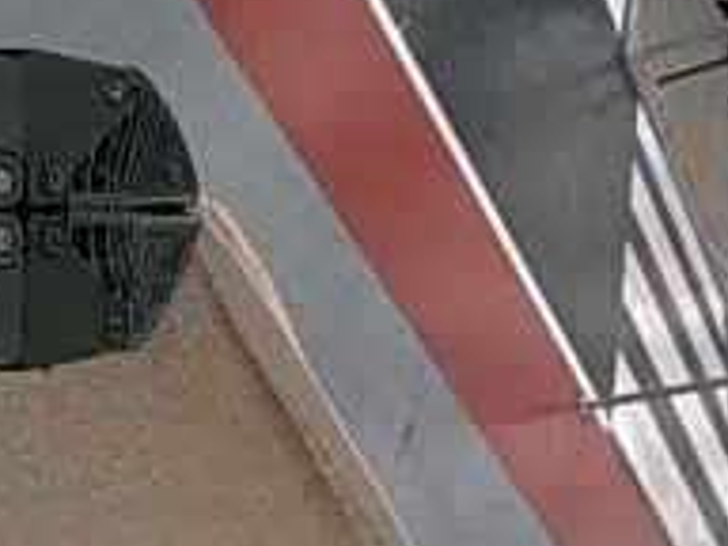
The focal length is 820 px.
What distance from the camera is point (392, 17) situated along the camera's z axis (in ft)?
9.625

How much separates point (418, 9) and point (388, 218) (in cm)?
105.2

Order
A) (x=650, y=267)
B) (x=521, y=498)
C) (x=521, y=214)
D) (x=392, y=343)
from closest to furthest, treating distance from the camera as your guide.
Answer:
1. (x=392, y=343)
2. (x=521, y=498)
3. (x=521, y=214)
4. (x=650, y=267)

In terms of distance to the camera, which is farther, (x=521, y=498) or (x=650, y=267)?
(x=650, y=267)

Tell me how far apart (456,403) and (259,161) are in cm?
105.8

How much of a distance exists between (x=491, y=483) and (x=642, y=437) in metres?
1.803

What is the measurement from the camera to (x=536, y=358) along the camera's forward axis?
129.62 inches

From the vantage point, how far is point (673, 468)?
4564 millimetres

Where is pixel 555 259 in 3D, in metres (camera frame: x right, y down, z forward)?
(0.900, -0.062, 3.767)

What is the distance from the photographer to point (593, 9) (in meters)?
5.702

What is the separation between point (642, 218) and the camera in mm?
5343

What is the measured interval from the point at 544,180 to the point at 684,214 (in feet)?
10.507

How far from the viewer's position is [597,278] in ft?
13.805

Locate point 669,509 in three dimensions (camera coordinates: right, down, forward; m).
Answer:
(1.617, 1.254, 4.262)

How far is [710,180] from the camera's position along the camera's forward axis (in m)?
7.912

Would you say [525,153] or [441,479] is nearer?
[441,479]

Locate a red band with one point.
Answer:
(403,233)

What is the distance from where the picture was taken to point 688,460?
15.929ft
